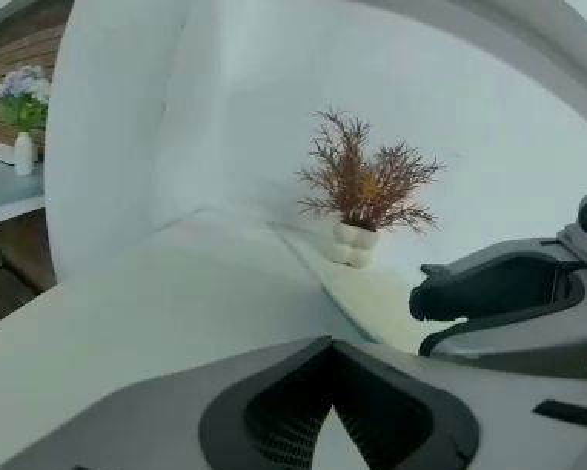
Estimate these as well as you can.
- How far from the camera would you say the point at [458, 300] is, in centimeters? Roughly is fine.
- 12cm
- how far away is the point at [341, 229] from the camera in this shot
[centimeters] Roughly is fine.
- 42cm
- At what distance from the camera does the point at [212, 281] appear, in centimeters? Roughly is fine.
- 32cm
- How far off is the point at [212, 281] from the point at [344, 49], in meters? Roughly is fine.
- 0.53m
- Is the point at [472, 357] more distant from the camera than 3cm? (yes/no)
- yes
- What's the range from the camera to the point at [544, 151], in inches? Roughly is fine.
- 15in
